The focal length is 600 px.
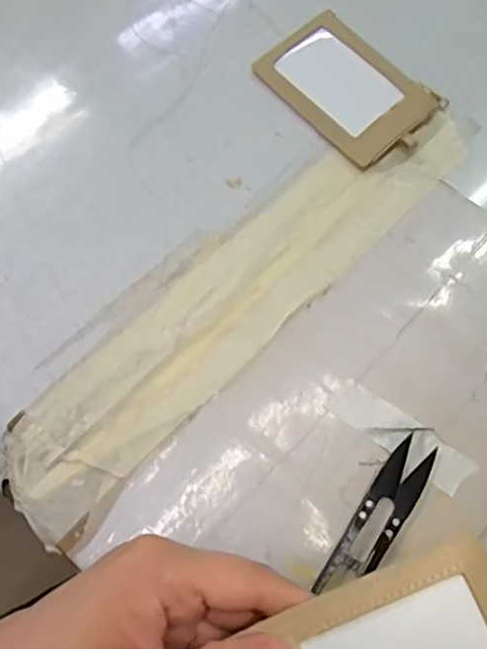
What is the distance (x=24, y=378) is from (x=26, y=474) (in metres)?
0.054

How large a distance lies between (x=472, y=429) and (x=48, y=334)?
249 mm

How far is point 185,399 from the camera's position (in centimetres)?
33.9

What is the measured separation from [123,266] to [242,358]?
9.2 centimetres

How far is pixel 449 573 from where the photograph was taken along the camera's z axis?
196 mm

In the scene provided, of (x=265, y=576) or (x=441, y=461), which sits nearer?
(x=265, y=576)

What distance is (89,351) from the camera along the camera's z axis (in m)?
0.348

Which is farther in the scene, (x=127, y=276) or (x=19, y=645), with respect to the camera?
(x=127, y=276)

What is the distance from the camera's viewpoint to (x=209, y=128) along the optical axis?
1.345 ft

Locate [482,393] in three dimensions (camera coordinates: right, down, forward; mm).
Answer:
(137, 40, 335)

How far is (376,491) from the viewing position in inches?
12.39

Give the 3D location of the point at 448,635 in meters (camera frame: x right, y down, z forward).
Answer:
(0.070, 0.107, 0.194)

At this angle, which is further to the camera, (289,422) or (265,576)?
(289,422)

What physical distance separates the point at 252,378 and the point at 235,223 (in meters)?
0.102

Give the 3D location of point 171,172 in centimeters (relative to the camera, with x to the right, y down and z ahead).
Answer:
(-4.6, -9.7, 39.4)

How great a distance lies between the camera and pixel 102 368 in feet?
1.125

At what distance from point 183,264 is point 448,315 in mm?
164

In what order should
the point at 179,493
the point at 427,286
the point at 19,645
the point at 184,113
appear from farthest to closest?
1. the point at 184,113
2. the point at 427,286
3. the point at 179,493
4. the point at 19,645

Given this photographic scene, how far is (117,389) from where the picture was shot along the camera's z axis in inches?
13.31

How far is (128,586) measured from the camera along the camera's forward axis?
0.627ft

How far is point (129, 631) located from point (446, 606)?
10.7 centimetres

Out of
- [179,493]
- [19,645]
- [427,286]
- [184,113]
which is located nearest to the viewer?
[19,645]

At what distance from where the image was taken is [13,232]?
1.211 feet
